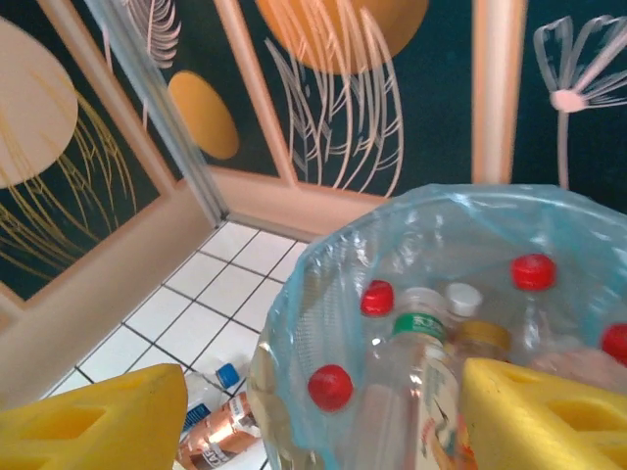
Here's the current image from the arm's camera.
Input: What's the difference between how far point (31, 401) is and how far the blue-capped bottle at (197, 393) is from the camera? Use a full sentence.
Output: Subtracting the depth of the blue-capped bottle at (197, 393) from that of point (31, 401) gives 10 centimetres.
Input: How far does the camera sit from the plastic bottles at (421, 343)? Use a full sentence.
Output: The plastic bottles at (421, 343) lies at roughly 28 centimetres from the camera.
Input: From the camera's point of view, which is nearer: point (417, 16) or point (474, 368)? Use a full sentence.
Output: In the comparison between point (417, 16) and point (474, 368), the closer to the camera is point (474, 368).
Input: From the camera, how far is point (350, 32)? Use a full sentence.
Output: In this image, the depth of point (350, 32) is roughly 45 centimetres.
Input: Can you estimate how far the plastic bottles at (421, 343) is from the blue-capped bottle at (197, 393)? Use a full sentence.
Output: Between the blue-capped bottle at (197, 393) and the plastic bottles at (421, 343), the distance is 38 centimetres.
